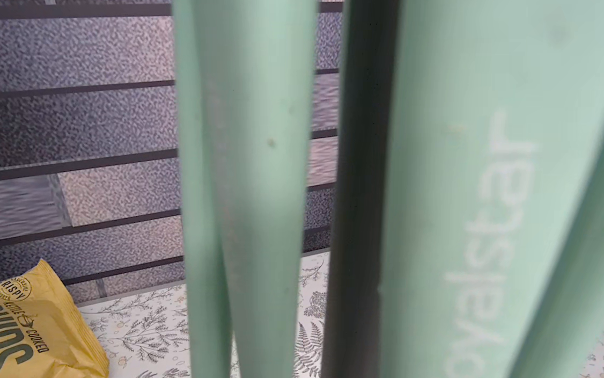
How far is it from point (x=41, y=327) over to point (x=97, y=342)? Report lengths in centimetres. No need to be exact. 7 cm
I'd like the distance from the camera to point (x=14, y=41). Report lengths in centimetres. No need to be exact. 41 cm
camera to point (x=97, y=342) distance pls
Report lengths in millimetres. 407 mm
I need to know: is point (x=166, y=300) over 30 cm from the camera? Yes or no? Yes
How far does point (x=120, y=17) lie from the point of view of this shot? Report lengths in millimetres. 455 mm
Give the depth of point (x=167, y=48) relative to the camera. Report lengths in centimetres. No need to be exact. 49 cm
